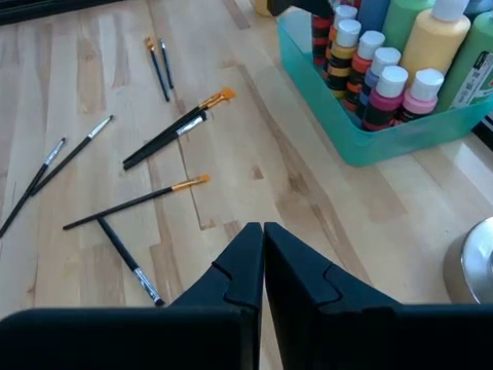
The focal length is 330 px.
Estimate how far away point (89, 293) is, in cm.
32.5
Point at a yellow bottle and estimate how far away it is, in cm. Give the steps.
Pixel: (441, 26)
Edge pixels: (412, 30), (456, 52)
Apparent span = √((456 - 412)² + (52 - 30)²) = 49 px
Real span ≈ 4.8 cm
Distance = focal length × real span / apparent span = 330 × 4.8 / 49 = 32.3 cm
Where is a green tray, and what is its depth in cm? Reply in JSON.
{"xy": [364, 147], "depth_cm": 36.0}
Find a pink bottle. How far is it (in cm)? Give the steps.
Pixel: (386, 96)
Edge pixels: (370, 94), (401, 104)
Apparent span = √((401 - 370)² + (104 - 94)²) = 33 px
Real span ≈ 3.4 cm
Distance = focal length × real span / apparent span = 330 × 3.4 / 33 = 34.0 cm
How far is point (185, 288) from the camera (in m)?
0.321
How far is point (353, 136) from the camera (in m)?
0.356
